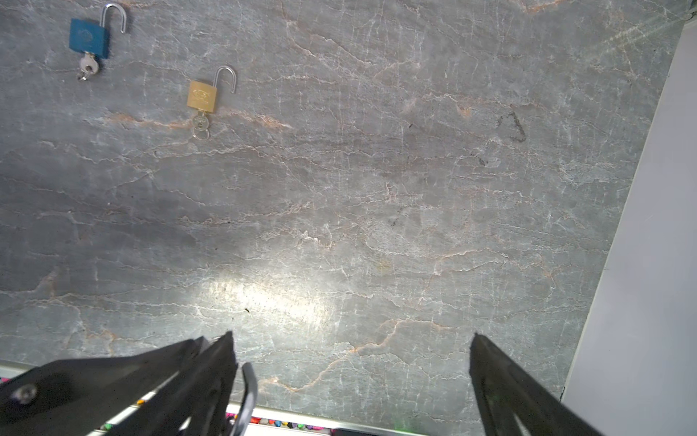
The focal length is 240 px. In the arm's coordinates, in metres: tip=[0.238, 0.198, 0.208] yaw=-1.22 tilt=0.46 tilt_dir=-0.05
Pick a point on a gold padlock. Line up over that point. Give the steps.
Gold padlock: at (202, 96)
Where the gripper would land: (318, 248)
Error right in the picture ≈ -0.115 m
Error up in the picture ≈ 0.151 m
Picture right, in the arm's axes = (cos(yaw), sin(yaw)) = (cos(-1.22), sin(-1.22)) = (0.344, -0.939)
Picture up, in the arm's axes = (-sin(yaw), cos(yaw)) = (0.939, 0.344)
Move = error right × picture right + error up × picture up = -0.115 × (0.344, -0.939) + 0.151 × (0.939, 0.344) = (0.102, 0.160) m
New position = tip + move = (0.238, 0.198) + (0.102, 0.160) = (0.340, 0.358) m
Distance to move = √(0.102² + 0.160²) = 0.190 m
Lined up to begin with (within 0.02 m)? 0.190 ≥ 0.02, so no
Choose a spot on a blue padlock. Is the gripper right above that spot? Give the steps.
Blue padlock: at (89, 37)
Where the gripper would land: (318, 248)
Error right in the picture ≈ -0.208 m
Error up in the picture ≈ 0.193 m
Picture right, in the arm's axes = (cos(yaw), sin(yaw)) = (cos(-1.22), sin(-1.22)) = (0.344, -0.939)
Picture up, in the arm's axes = (-sin(yaw), cos(yaw)) = (0.939, 0.344)
Move = error right × picture right + error up × picture up = -0.208 × (0.344, -0.939) + 0.193 × (0.939, 0.344) = (0.110, 0.262) m
New position = tip + move = (0.238, 0.198) + (0.110, 0.262) = (0.348, 0.460) m
Distance to move = √(0.110² + 0.262²) = 0.284 m
Lined up (within 0.02 m)? 0.284 ≥ 0.02, so no
